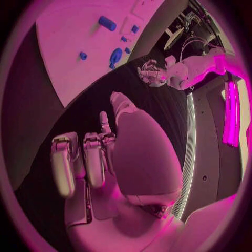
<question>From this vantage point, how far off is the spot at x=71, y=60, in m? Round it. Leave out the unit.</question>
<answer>0.10</answer>
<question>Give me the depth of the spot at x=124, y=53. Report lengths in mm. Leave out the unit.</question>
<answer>269</answer>
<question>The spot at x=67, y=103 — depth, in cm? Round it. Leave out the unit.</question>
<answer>19</answer>
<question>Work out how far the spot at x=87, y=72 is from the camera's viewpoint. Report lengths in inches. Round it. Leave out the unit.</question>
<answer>7</answer>
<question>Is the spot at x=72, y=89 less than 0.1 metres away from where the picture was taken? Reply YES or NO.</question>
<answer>NO.</answer>
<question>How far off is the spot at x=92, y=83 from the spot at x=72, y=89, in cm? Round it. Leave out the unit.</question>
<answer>10</answer>
